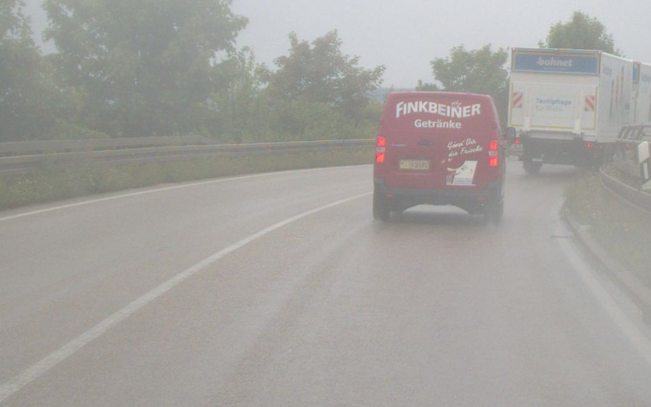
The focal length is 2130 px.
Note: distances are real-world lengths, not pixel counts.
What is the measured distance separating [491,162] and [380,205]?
169 centimetres

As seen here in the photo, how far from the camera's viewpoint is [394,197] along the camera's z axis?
29953 millimetres

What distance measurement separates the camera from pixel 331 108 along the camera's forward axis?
74019mm

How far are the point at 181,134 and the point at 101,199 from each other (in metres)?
21.3

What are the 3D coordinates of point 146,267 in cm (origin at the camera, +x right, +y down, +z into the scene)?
(-182, 64, 2178)

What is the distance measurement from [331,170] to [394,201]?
28.2 m

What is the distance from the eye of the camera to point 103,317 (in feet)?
54.8

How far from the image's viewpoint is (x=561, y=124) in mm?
58376

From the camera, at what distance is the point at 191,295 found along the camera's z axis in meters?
18.8

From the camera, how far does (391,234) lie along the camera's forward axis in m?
29.8

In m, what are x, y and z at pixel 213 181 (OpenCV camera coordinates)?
(-2.37, -0.46, 45.48)

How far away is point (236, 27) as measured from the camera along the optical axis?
57633mm

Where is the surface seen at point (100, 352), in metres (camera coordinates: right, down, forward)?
(-1.50, 0.98, 14.32)

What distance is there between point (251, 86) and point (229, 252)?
33743 mm

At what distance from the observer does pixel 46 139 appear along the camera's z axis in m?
42.8

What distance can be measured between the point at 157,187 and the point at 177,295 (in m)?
21.7

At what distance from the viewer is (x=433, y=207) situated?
1178 inches
